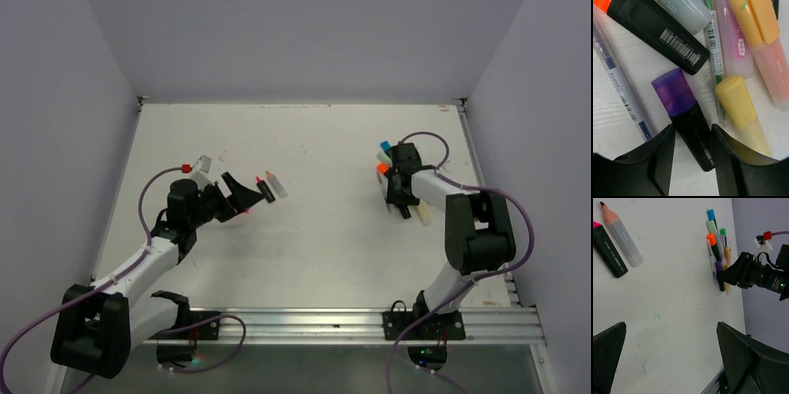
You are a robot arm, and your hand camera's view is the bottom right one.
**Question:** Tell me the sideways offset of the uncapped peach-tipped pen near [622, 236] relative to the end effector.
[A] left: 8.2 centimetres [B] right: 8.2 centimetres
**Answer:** [A]

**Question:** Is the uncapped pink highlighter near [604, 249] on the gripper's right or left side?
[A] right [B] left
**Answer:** [B]

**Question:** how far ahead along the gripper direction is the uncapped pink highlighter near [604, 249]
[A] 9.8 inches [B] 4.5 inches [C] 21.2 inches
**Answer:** [B]

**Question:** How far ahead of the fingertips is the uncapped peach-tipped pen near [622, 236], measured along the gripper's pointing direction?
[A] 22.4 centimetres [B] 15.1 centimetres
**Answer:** [B]

